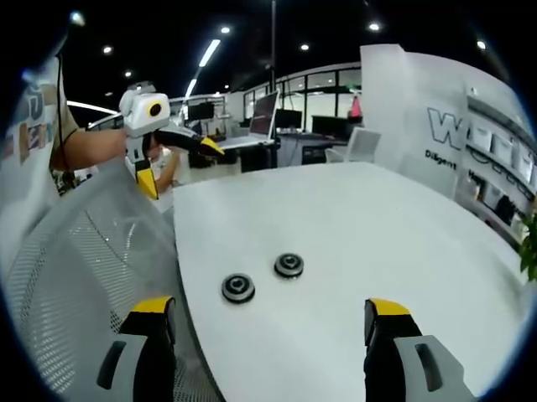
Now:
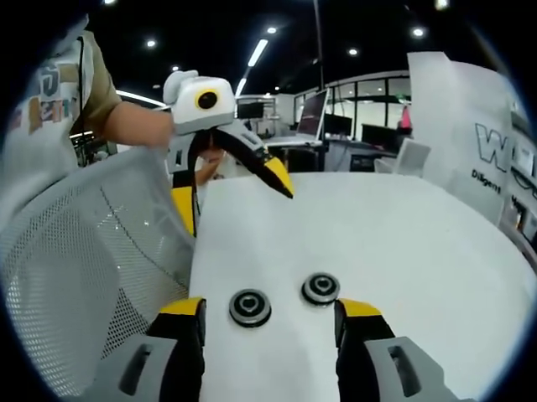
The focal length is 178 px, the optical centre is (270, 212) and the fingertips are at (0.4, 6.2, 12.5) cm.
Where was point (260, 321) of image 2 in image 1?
[248, 297]
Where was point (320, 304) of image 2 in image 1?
[291, 276]
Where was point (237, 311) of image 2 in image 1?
[229, 291]
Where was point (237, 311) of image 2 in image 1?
[229, 290]
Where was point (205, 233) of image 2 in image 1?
[182, 233]
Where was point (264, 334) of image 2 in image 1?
[253, 308]
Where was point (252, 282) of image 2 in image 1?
[234, 267]
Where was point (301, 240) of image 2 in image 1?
[266, 229]
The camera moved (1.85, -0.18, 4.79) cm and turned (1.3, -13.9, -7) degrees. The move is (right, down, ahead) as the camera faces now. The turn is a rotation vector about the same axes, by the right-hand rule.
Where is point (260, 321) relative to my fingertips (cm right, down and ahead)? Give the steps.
Match in image 1: (248, 297)
Lens distortion: too large to triangulate
Depth ≈ 15.2 cm
Right of the camera ≈ -1.1 cm
Down from the camera ≈ 10.8 cm
From the fingertips = (right, down, depth) - fingertips = (-1.1, 10.8, 15.2) - (0.4, 6.2, 12.5) = (-1.5, 4.6, 2.7) cm
Would the fingertips close on that exact spot? no
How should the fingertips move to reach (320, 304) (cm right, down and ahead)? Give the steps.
Match in image 1: (291, 276)
Lens distortion: too large to triangulate
Depth ≈ 17.4 cm
Right of the camera ≈ 5.6 cm
Down from the camera ≈ 10.3 cm
From the fingertips = (right, down, depth) - fingertips = (5.6, 10.3, 17.4) - (0.4, 6.2, 12.5) = (5.2, 4.1, 4.9) cm
Would the fingertips close on that exact spot? no
